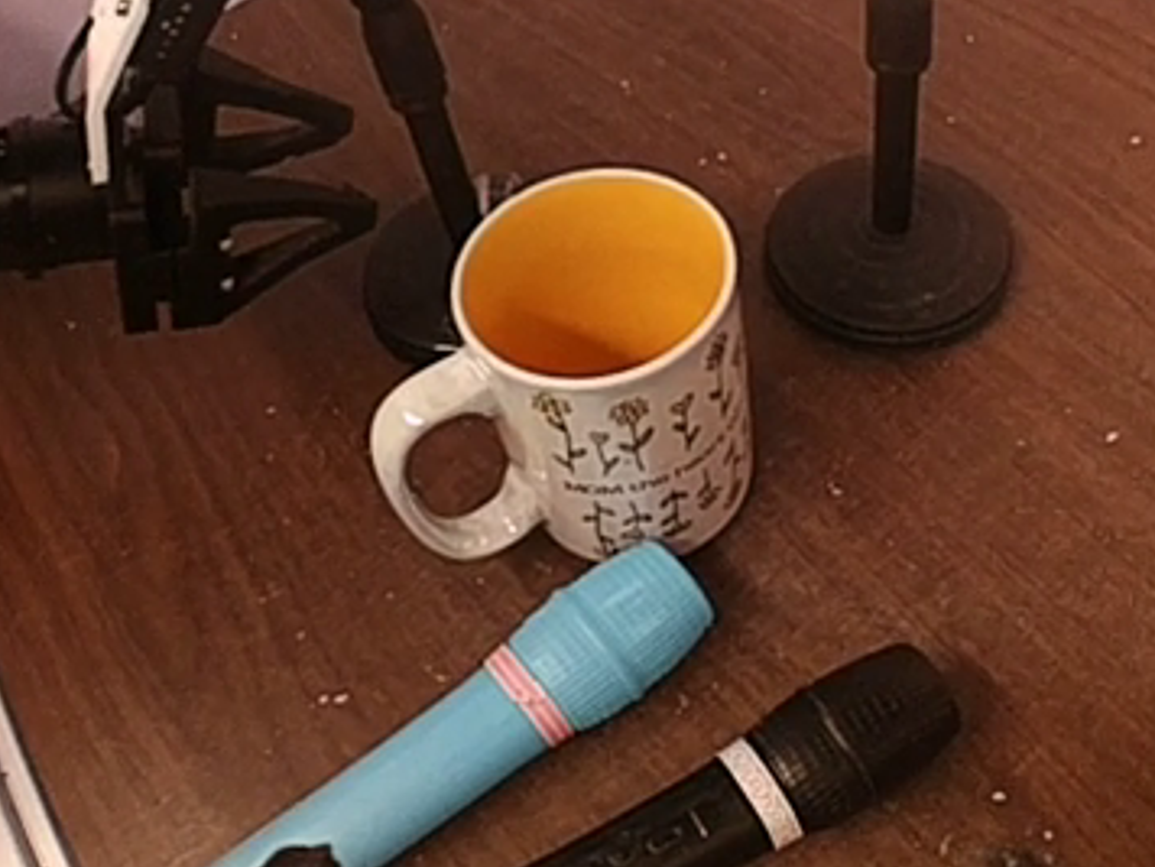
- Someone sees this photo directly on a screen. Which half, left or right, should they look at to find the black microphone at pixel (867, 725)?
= right
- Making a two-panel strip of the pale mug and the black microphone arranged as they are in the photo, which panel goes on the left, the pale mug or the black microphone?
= the pale mug
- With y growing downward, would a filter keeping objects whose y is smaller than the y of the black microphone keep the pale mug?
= yes
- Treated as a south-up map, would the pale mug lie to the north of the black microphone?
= no
